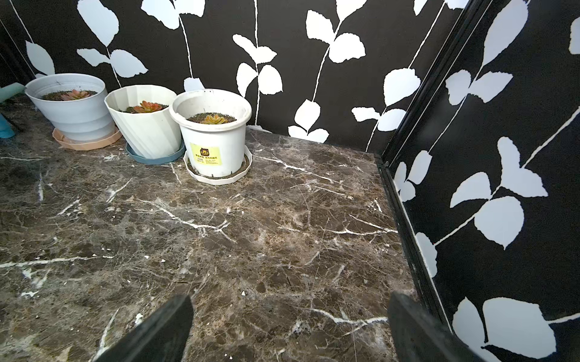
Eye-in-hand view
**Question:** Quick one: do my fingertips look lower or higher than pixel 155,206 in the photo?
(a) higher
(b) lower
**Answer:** b

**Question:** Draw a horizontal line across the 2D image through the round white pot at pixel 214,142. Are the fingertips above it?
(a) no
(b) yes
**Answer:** a

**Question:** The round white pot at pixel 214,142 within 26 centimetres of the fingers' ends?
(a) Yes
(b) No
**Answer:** b

